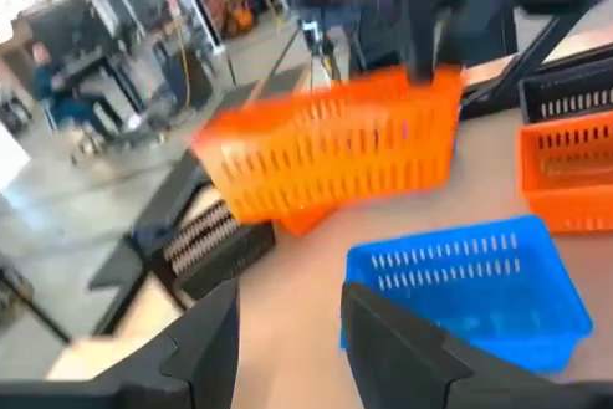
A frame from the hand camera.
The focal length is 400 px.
Seen from the wrist camera, the blue basket near (476, 275) is offset from the fingertips by 7.2 inches to the right.
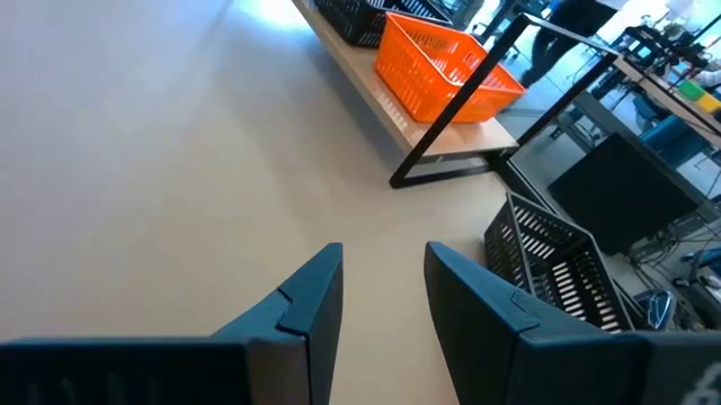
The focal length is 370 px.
Seen from the wrist camera, the orange basket near (411, 56) is offset from the fingertips by 1.3 inches to the right.
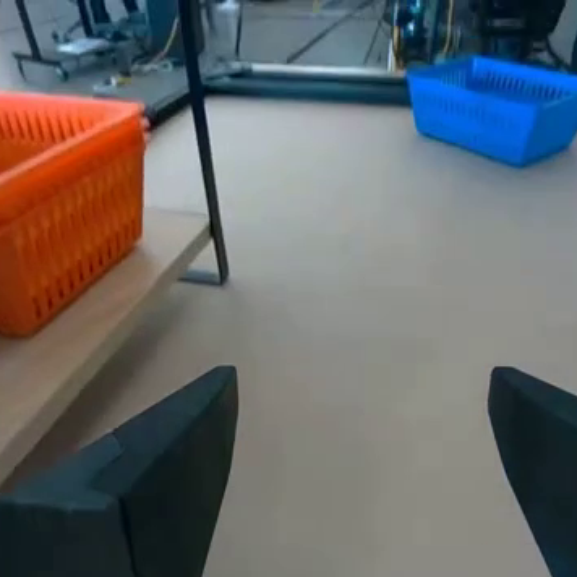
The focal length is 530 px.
Seen from the wrist camera, the blue basket near (501, 107) is offset from the fingertips by 5.9 inches to the right.
